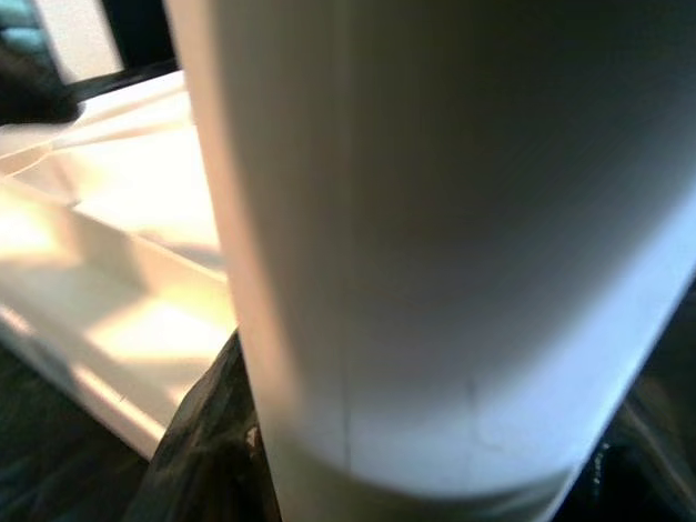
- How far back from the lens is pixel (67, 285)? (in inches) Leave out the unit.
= 7.7
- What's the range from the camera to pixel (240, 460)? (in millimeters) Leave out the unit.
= 61
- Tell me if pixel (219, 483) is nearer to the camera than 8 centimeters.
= yes
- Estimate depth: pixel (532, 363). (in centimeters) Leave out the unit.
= 5.6
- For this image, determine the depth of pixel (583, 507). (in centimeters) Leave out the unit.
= 6.2
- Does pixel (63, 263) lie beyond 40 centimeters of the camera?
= no
